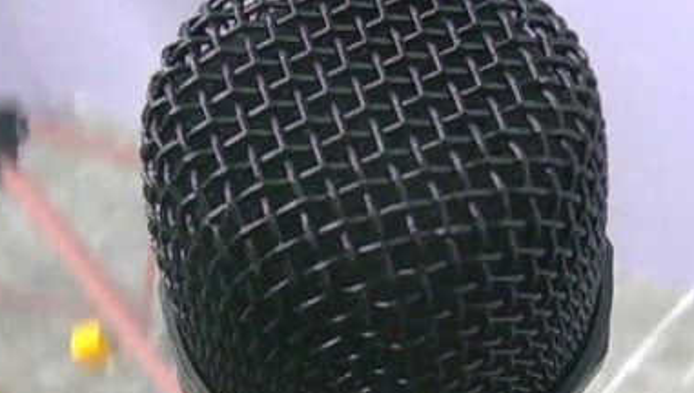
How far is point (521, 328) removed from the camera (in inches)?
3.18

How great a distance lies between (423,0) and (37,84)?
106.9cm

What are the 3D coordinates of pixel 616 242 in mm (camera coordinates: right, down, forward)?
(234, 40, 665)

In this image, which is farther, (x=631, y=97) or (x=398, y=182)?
(x=631, y=97)

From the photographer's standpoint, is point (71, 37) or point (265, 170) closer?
point (265, 170)

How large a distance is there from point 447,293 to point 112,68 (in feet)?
3.038

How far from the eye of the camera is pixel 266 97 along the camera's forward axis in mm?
79

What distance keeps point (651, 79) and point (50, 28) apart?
70.3 cm

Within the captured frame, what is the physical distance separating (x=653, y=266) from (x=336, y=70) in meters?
0.645

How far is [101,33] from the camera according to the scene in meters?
0.910

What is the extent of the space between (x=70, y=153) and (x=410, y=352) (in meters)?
0.956

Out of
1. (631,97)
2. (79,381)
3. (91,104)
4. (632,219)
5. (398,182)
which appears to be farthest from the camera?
(91,104)

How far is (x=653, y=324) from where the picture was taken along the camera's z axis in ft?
2.077

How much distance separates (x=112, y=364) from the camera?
2.428 feet

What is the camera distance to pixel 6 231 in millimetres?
903

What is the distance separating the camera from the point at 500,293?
0.078 metres

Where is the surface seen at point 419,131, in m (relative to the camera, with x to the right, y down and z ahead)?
(0.007, -0.006, 0.077)

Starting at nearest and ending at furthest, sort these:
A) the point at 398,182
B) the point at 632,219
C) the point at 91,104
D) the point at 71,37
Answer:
1. the point at 398,182
2. the point at 632,219
3. the point at 71,37
4. the point at 91,104

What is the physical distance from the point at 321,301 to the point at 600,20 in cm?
49.3

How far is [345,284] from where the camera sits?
76 millimetres

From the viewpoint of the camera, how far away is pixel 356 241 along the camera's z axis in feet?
0.246

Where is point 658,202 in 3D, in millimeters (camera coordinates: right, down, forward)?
(246, 4, 605)

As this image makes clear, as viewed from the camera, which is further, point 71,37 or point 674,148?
point 71,37
